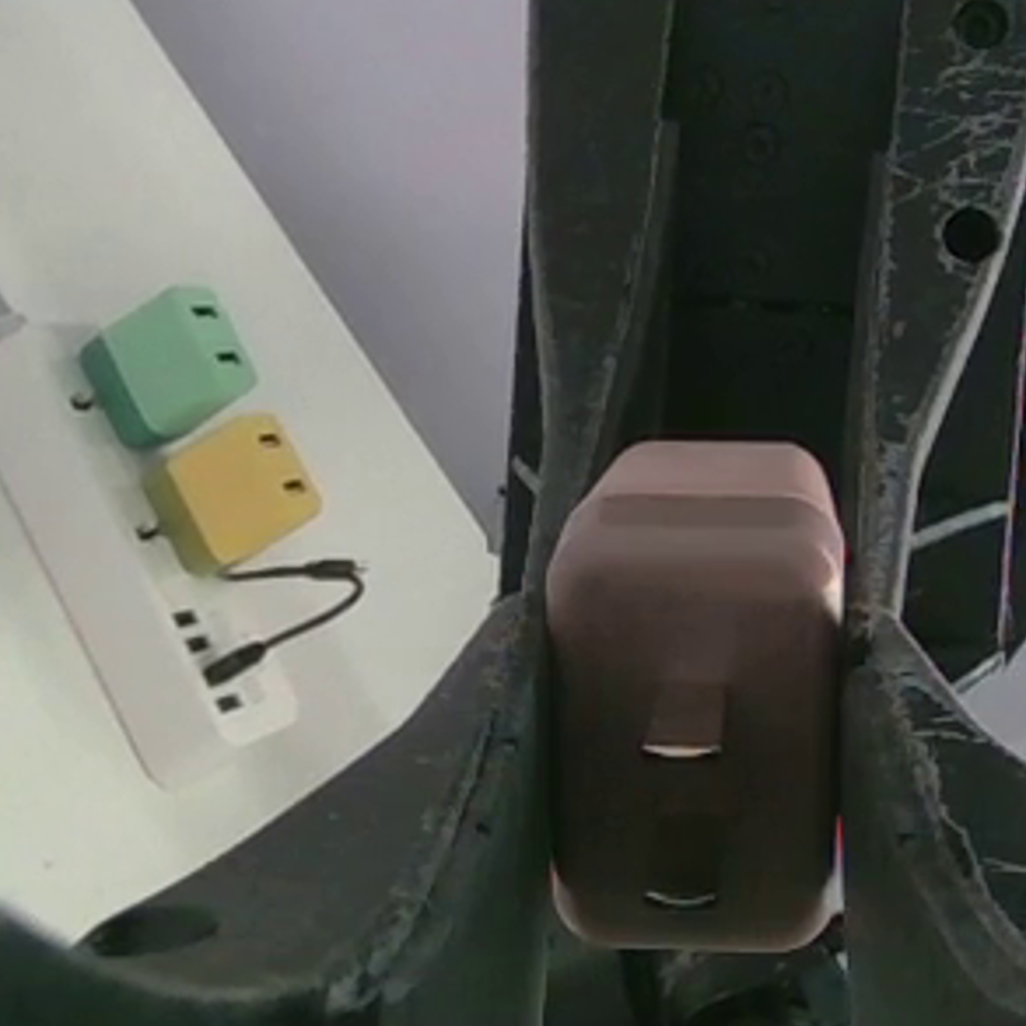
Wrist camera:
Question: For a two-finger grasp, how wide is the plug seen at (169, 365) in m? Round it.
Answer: Somewhere near 0.05 m.

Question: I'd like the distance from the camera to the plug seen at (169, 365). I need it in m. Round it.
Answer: About 0.50 m.

